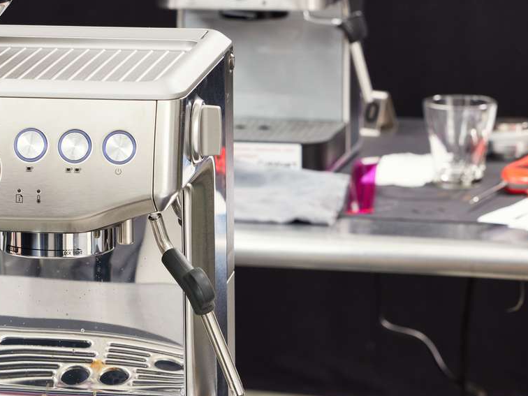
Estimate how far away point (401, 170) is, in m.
4.29
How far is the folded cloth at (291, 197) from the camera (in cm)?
390.9
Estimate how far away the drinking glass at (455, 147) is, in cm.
415.5
